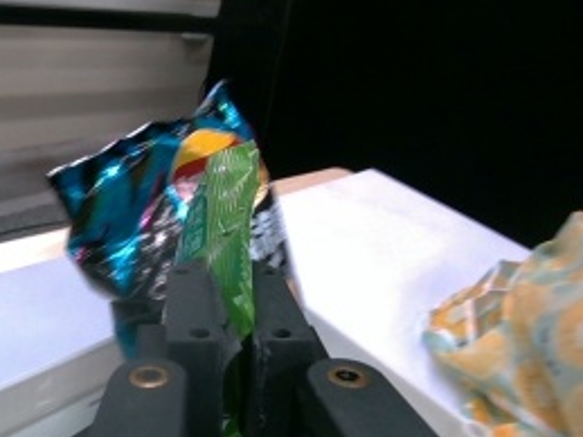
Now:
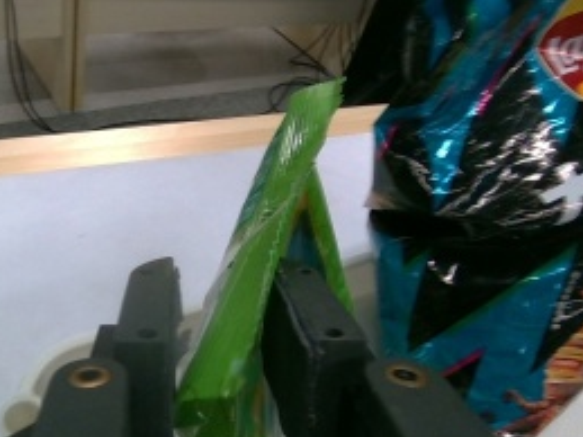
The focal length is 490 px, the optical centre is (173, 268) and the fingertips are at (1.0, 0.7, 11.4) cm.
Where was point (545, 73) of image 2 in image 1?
[180, 198]
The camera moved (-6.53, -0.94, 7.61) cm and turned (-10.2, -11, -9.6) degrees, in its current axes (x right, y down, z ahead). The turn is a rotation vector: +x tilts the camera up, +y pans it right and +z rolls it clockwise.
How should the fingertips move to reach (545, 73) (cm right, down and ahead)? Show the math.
Same point in image 1: (180, 198)
Lens distortion: small
Corrected for the turn = (180, 198) rotated by (10.2, 11, 9.6) degrees = (298, 113)
Shift in x = 298 − 545 = -247 px
Pixels from centre = 298 − 173 = 125 px
Depth = (focal length × move right − pixels from centre × move ahead) / shift = (490 × (-6.53) − 125 × 7.61) / (-247) = (-3199.7 − 951.25) / (-247) = -4150.95 / (-247) = 16.8 cm
Right of the camera ≈ 12.9 cm
Down from the camera ≈ -6.8 cm
Offset = (right, down, depth) − fingertips = (12.9, -6.8, 16.8) − (1.0, 0.7, 11.4) = (11.9, -7.5, 5.4) cm
Is that point where the fingertips would close? no
